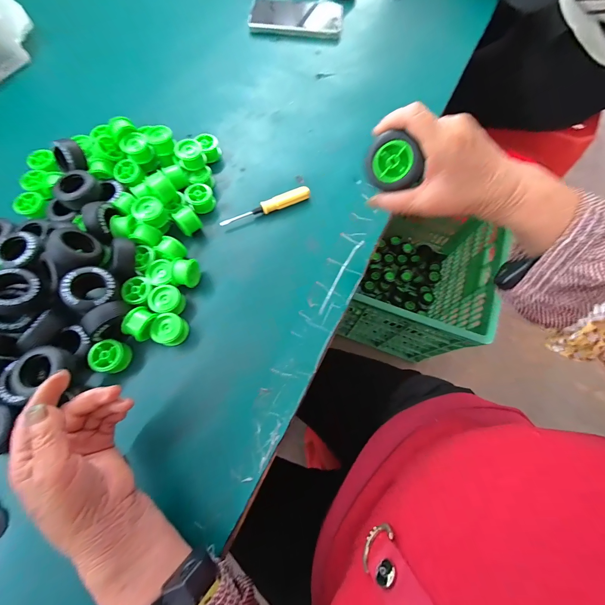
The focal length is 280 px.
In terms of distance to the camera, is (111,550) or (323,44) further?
(323,44)

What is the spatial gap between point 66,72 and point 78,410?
25.85 inches

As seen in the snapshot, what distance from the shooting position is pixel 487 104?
2.320 ft

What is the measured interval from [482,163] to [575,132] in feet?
2.663

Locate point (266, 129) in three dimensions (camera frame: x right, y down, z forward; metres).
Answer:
(-0.056, -0.264, 0.432)

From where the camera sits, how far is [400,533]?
0.629 ft

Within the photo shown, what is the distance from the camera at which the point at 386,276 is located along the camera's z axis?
3.379 feet

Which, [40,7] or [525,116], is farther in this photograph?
[525,116]

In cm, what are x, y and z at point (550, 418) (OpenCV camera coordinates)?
(84.4, 39.4, 96.3)

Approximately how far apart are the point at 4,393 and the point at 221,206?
0.310 m

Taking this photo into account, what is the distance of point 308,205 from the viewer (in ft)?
1.290

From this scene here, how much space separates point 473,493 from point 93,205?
45.5cm

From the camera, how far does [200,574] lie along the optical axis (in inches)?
7.63

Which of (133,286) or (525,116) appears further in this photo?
(525,116)

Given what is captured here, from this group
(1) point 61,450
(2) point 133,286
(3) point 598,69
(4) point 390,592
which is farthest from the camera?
(3) point 598,69

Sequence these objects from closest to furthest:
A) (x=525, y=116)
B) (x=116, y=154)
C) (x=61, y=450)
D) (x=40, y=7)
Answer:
(x=61, y=450) → (x=116, y=154) → (x=40, y=7) → (x=525, y=116)

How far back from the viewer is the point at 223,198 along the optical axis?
0.396m

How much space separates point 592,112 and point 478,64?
0.972ft

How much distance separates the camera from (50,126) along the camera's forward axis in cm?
54.2

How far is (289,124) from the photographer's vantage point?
430mm

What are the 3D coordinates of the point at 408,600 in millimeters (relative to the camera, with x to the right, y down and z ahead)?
(60, 169, 160)

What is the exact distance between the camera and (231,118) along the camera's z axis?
44.3cm

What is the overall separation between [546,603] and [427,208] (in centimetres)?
25.0
